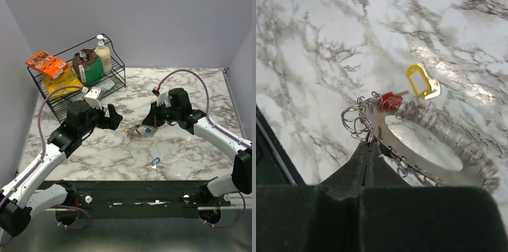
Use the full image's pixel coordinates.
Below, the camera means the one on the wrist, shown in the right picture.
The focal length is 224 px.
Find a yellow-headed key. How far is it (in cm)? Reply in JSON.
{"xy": [418, 81], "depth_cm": 29.9}
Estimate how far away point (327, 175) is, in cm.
36.6
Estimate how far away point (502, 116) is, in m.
0.25
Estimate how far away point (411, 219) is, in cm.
3.1
